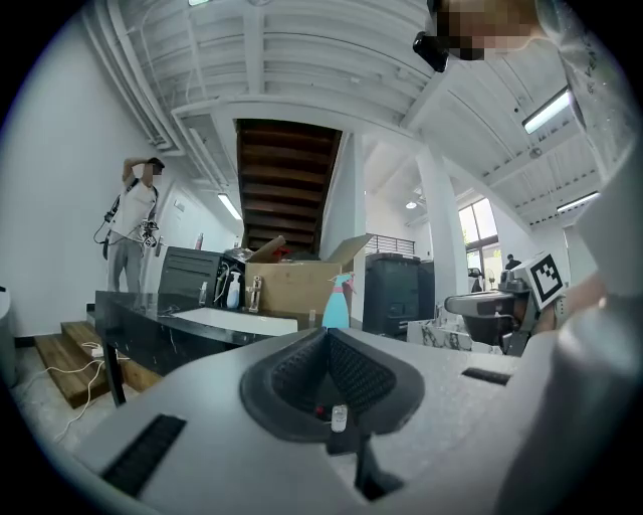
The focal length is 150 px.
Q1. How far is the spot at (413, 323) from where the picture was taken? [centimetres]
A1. 81.3 centimetres or so.

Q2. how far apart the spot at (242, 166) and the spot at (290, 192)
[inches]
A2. Roughly 30.2 inches in a straight line.

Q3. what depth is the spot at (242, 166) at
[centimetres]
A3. Maybe 174.5 centimetres.

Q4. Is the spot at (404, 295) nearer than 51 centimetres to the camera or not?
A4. No

